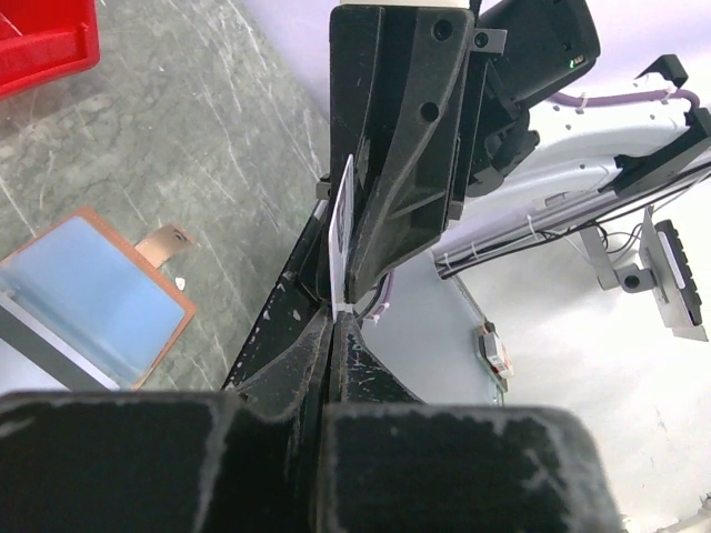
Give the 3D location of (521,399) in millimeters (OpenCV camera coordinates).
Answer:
(433, 337, 1122)

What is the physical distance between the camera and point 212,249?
1.221 ft

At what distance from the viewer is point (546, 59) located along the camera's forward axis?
24.0 centimetres

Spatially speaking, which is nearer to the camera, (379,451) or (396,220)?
(379,451)

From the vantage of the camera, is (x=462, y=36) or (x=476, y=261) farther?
(x=476, y=261)

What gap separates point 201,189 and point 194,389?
0.179 meters

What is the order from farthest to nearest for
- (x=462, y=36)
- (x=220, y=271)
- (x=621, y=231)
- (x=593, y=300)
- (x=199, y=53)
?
1. (x=593, y=300)
2. (x=621, y=231)
3. (x=199, y=53)
4. (x=220, y=271)
5. (x=462, y=36)

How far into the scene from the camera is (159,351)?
29.2 centimetres

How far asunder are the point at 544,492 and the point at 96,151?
363 mm

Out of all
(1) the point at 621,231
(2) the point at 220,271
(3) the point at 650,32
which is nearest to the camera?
(2) the point at 220,271

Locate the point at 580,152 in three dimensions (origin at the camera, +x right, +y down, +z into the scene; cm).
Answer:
(19.7, -10.2, 37.7)

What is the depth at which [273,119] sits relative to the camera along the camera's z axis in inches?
21.35

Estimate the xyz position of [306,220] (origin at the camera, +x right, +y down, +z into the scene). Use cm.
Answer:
(-5.7, -5.8, 51.4)

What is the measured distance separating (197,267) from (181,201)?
0.059 metres

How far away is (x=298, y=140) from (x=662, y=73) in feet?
1.312

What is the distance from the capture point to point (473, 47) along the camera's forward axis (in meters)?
0.190

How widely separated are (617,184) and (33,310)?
1.700 ft

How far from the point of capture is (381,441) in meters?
0.032

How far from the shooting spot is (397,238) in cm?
19.3

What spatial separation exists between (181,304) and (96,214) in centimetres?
8.4

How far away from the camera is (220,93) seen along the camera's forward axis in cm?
46.9

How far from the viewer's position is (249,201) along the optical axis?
0.439 meters

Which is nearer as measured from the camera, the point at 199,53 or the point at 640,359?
the point at 199,53
